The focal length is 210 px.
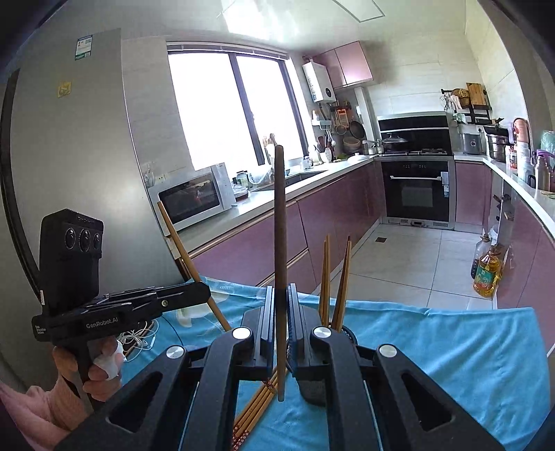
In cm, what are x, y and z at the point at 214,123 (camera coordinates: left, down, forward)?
(51.7, -94.6, 149.2)

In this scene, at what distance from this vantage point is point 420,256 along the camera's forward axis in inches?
61.79

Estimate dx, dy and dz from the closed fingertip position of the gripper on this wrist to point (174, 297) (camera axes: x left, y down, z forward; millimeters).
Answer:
(85, 9, 25)

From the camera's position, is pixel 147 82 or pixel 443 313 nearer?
pixel 443 313

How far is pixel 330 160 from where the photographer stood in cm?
224.1

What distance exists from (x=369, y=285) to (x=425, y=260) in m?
0.583

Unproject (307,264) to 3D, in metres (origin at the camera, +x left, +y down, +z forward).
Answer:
(-0.186, 0.157, 1.365)

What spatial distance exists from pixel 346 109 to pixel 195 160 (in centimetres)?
208.3

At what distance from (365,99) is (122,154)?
2.779 m

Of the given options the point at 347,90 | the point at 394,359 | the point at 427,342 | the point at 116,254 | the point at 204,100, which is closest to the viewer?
the point at 394,359

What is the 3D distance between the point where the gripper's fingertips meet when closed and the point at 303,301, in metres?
0.325

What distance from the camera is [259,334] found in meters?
0.083

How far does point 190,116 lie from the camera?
4.329ft

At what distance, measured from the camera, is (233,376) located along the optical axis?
0.207 ft

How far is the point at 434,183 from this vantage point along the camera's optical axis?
167.5 centimetres

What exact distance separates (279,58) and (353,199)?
6.012 feet

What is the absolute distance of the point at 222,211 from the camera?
42.05 inches

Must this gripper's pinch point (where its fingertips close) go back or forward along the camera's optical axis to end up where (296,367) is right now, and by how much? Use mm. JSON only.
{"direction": "back", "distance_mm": 60}

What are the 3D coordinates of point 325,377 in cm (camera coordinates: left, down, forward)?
(-1.8, 5.2, 6.7)

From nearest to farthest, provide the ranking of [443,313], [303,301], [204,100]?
[443,313] < [303,301] < [204,100]

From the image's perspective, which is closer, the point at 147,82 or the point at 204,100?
the point at 147,82

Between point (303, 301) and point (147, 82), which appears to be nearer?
point (303, 301)

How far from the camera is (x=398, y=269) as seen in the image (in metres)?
1.539

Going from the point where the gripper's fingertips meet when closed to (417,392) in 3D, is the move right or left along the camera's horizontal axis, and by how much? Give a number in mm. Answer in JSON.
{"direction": "right", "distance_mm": 45}

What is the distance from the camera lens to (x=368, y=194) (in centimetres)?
204.5

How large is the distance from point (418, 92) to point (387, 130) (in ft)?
2.298

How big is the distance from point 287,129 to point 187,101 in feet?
3.899
